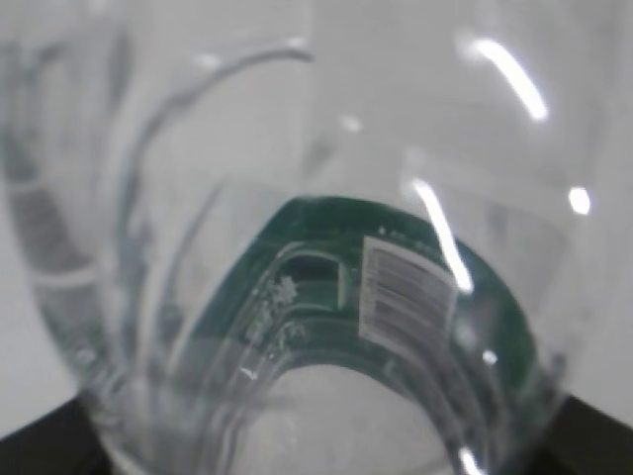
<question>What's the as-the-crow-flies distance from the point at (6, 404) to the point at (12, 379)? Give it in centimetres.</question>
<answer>1.7</answer>
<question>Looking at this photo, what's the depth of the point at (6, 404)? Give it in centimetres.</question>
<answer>33.3</answer>
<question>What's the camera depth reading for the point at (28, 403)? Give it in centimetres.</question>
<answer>33.3</answer>
